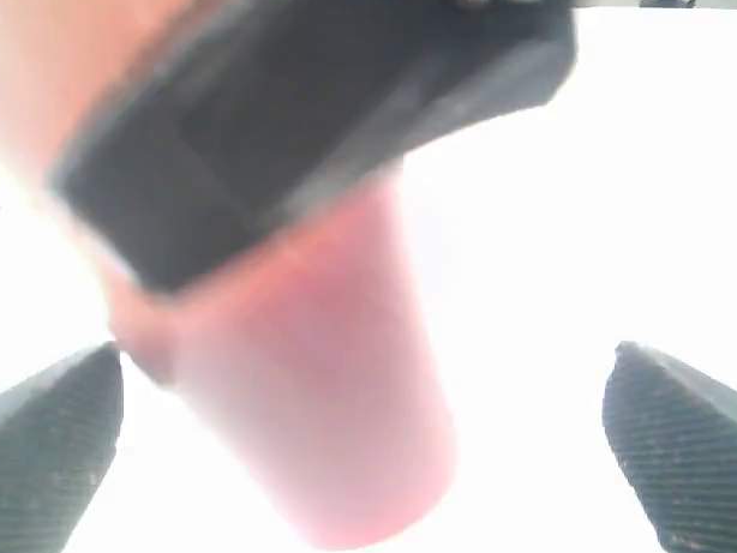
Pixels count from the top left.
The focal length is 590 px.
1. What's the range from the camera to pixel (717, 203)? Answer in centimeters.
41.1 centimeters from the camera.
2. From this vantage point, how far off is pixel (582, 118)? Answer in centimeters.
The camera is 51.6 centimeters from pixel (582, 118).
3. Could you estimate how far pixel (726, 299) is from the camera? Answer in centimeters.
36.0 centimeters, roughly.
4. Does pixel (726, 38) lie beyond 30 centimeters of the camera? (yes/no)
Yes.
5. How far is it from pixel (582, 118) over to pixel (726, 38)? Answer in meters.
0.161 meters or so.
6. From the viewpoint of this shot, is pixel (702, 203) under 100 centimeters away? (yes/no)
Yes.
